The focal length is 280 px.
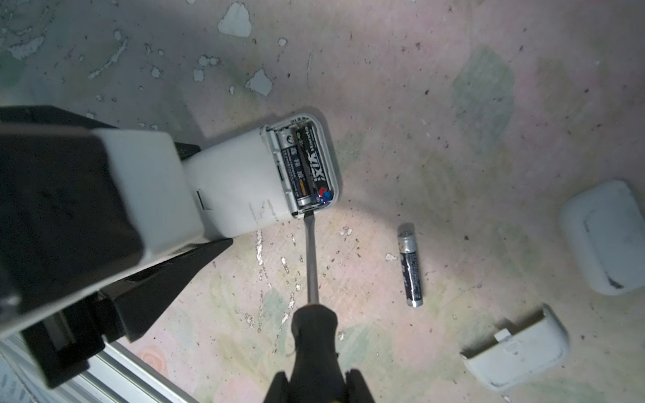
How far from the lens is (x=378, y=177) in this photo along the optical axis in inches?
6.76

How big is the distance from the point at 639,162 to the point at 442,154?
94 mm

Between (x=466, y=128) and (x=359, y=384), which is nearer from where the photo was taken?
(x=359, y=384)

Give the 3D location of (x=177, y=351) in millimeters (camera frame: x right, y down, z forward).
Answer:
(-117, 114, 214)

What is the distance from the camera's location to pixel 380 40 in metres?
0.163

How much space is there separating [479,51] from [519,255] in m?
0.108

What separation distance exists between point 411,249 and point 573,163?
93 millimetres

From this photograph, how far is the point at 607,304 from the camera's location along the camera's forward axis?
159 mm

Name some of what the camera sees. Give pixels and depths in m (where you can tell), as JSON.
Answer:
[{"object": "screwdriver", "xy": [312, 265]}, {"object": "table", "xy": [469, 94], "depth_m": 0.159}, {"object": "white cover", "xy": [517, 352], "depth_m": 0.160}, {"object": "loose battery", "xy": [410, 265], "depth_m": 0.165}]

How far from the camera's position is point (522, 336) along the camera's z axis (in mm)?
159

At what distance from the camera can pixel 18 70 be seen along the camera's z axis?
0.675 feet

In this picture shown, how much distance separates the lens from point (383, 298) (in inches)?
7.08

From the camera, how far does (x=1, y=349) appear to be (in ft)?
0.799

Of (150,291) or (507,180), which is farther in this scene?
(507,180)

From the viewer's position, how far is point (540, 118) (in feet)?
0.508

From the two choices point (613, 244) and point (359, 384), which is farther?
point (613, 244)

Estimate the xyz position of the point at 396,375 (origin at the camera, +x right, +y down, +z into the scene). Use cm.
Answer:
(5.0, 11.2, 18.5)

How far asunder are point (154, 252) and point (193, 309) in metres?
0.165
